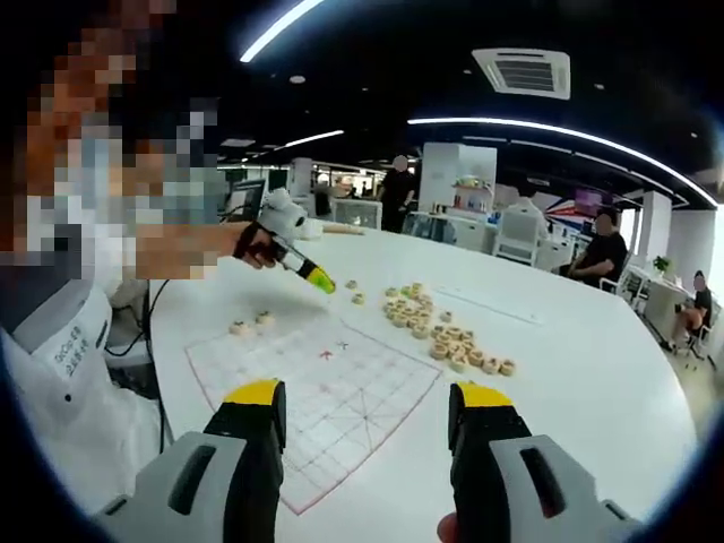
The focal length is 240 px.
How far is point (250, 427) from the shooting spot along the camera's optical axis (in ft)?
0.208

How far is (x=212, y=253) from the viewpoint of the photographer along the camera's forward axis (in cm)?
36.7

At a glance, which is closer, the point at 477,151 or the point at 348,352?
the point at 348,352

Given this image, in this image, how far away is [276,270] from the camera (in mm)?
620

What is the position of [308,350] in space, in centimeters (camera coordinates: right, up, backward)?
(-8.4, -11.0, -32.1)

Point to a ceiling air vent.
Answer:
(520,72)

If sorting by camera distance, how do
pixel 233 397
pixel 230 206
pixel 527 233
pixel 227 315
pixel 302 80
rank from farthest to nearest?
pixel 302 80 → pixel 527 233 → pixel 230 206 → pixel 227 315 → pixel 233 397

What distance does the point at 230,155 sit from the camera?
4.694 m

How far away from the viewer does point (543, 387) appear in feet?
0.789

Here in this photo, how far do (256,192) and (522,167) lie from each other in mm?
5700

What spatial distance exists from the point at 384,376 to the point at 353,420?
8.0 cm

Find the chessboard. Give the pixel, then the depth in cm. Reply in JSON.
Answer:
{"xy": [317, 390], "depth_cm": 24.9}

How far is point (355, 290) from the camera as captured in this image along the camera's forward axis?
54.0cm

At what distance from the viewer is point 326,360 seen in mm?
304

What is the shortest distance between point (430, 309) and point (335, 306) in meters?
0.188

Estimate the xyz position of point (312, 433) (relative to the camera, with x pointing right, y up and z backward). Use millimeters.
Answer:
(-53, -158, -191)

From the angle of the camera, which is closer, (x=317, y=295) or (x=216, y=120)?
(x=317, y=295)

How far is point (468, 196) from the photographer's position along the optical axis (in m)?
3.695

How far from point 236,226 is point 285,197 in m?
0.108
